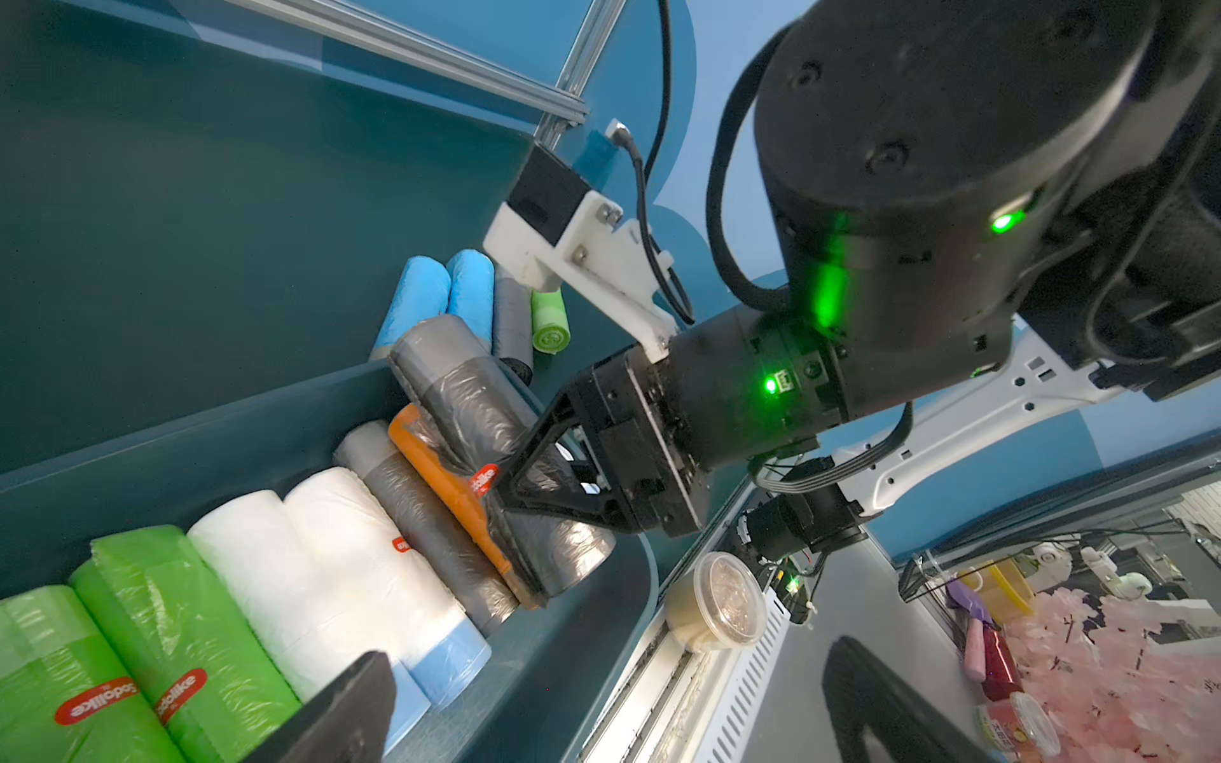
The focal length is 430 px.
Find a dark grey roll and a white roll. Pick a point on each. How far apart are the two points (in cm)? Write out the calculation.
Dark grey roll: pixel (366, 451), depth ≈ 27.5 cm
White roll: pixel (350, 533), depth ≈ 24.2 cm
Difference in the image plane ≈ 4.1 cm
Depth difference = 27.5 - 24.2 = 3.3 cm
Distance = sqrt(difference in the image plane^2 + depth difference^2) = sqrt(4.1^2 + 3.3^2) = 5.3 cm
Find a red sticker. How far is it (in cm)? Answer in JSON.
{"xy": [188, 685], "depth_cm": 17.8}
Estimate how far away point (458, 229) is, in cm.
51.1
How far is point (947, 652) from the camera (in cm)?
69.4
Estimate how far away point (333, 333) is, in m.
0.347
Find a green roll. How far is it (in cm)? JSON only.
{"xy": [172, 621], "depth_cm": 18.4}
